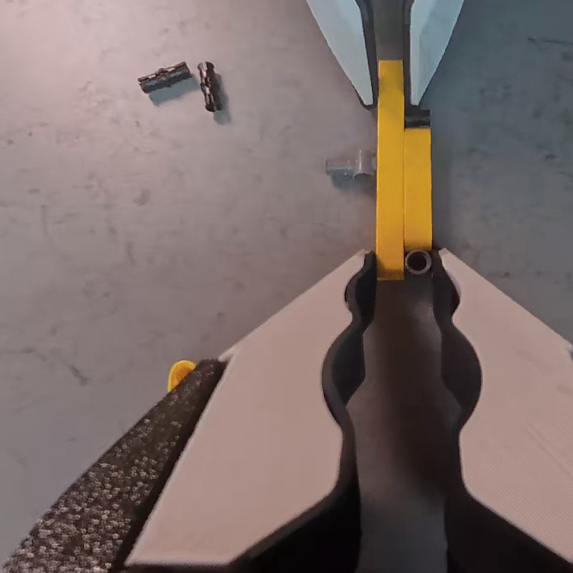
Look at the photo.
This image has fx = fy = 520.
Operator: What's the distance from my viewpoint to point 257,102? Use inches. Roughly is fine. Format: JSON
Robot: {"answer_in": 7}
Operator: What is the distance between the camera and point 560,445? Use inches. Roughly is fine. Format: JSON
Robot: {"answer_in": 3}
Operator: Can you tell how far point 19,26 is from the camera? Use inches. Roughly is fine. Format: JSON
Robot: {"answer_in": 8}
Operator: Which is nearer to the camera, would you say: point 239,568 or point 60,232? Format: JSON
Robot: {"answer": "point 239,568"}
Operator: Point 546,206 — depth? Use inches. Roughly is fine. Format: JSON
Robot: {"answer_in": 6}
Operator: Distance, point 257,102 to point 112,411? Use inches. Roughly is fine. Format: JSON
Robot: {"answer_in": 4}
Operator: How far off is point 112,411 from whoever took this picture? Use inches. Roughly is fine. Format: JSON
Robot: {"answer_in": 6}
